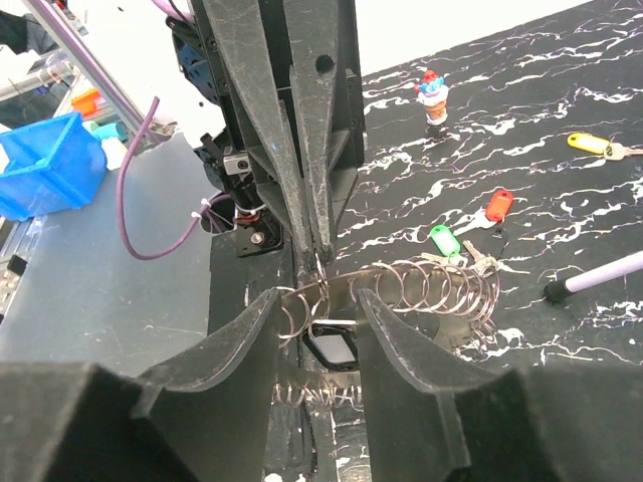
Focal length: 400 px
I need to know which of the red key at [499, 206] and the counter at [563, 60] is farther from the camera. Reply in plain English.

Between the red key at [499, 206] and the counter at [563, 60], the greater distance from the camera belongs to the counter.

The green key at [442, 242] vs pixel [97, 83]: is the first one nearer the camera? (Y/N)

Y.

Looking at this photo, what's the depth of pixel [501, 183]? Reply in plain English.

Seen from the camera, pixel [501, 183] lies at a depth of 498 mm.

